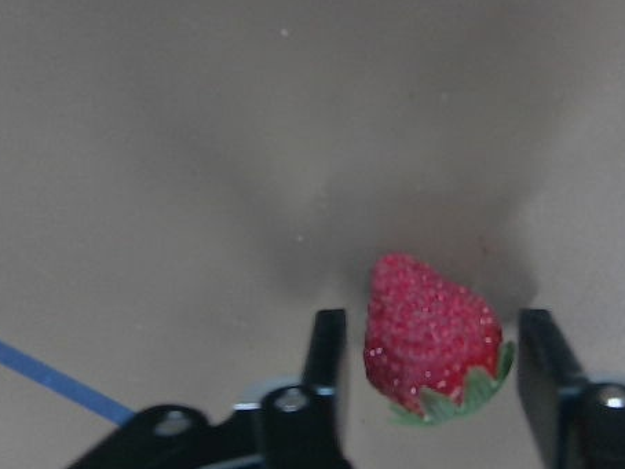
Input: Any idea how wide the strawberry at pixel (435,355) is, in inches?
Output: 1.4 in
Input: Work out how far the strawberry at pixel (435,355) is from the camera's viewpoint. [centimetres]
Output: 12.9 cm
